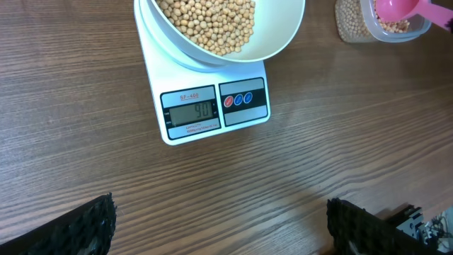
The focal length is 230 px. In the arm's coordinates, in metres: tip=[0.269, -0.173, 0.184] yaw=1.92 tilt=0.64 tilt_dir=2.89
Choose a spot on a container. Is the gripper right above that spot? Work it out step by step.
Container: at (361, 29)
Going straight down, the gripper lands at: (163, 163)
Gap right in the picture ≈ 0.289 m
Gap up in the picture ≈ 0.203 m
Picture right, in the arm's axes = (cos(yaw), sin(yaw)) = (cos(1.92), sin(1.92)) = (-0.342, 0.940)
Picture up, in the arm's axes = (-sin(yaw), cos(yaw)) = (-0.940, -0.342)
Move = gap right · picture right + gap up · picture up = 0.289 · (-0.342, 0.940) + 0.203 · (-0.940, -0.342) = (-0.290, 0.202) m
Target = tip + move = (0.269, -0.173) + (-0.290, 0.202) = (-0.021, 0.029) m
Length of the move = √((-0.290)² + 0.202²) = 0.353 m
Lined up (within 0.02 m)? 0.353 ≥ 0.02, so no
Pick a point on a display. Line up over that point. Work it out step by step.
Display: at (194, 112)
Going straight down, the gripper lands at: (163, 163)
Gap right in the picture ≈ 0.033 m
Gap up in the picture ≈ 0.061 m
Picture right, in the arm's axes = (cos(yaw), sin(yaw)) = (cos(1.92), sin(1.92)) = (-0.342, 0.940)
Picture up, in the arm's axes = (-sin(yaw), cos(yaw)) = (-0.940, -0.342)
Move = gap right · picture right + gap up · picture up = 0.033 · (-0.342, 0.940) + 0.061 · (-0.940, -0.342) = (-0.069, 0.010) m
Target = tip + move = (0.269, -0.173) + (-0.069, 0.010) = (0.200, -0.163) m
Length of the move = √((-0.069)² + 0.010²) = 0.070 m
Lined up before the move (within 0.02 m)? 0.070 ≥ 0.02, so no
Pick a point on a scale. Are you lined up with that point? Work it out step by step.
Scale: at (211, 98)
Going straight down, the gripper lands at: (163, 163)
Gap right in the picture ≈ 0.053 m
Gap up in the picture ≈ 0.081 m
Picture right, in the arm's axes = (cos(yaw), sin(yaw)) = (cos(1.92), sin(1.92)) = (-0.342, 0.940)
Picture up, in the arm's axes = (-sin(yaw), cos(yaw)) = (-0.940, -0.342)
Move = gap right · picture right + gap up · picture up = 0.053 · (-0.342, 0.940) + 0.081 · (-0.940, -0.342) = (-0.094, 0.022) m
Target = tip + move = (0.269, -0.173) + (-0.094, 0.022) = (0.175, -0.151) m
Length of the move = √((-0.094)² + 0.022²) = 0.097 m
Lined up (within 0.02 m)? 0.097 ≥ 0.02, so no
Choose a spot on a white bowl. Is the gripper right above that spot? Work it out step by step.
White bowl: at (279, 13)
Going straight down, the gripper lands at: (163, 163)
Gap right in the picture ≈ 0.115 m
Gap up in the picture ≈ 0.173 m
Picture right, in the arm's axes = (cos(yaw), sin(yaw)) = (cos(1.92), sin(1.92)) = (-0.342, 0.940)
Picture up, in the arm's axes = (-sin(yaw), cos(yaw)) = (-0.940, -0.342)
Move = gap right · picture right + gap up · picture up = 0.115 · (-0.342, 0.940) + 0.173 · (-0.940, -0.342) = (-0.202, 0.049) m
Target = tip + move = (0.269, -0.173) + (-0.202, 0.049) = (0.067, -0.124) m
Length of the move = √((-0.202)² + 0.049²) = 0.208 m
Lined up (within 0.02 m)? 0.208 ≥ 0.02, so no
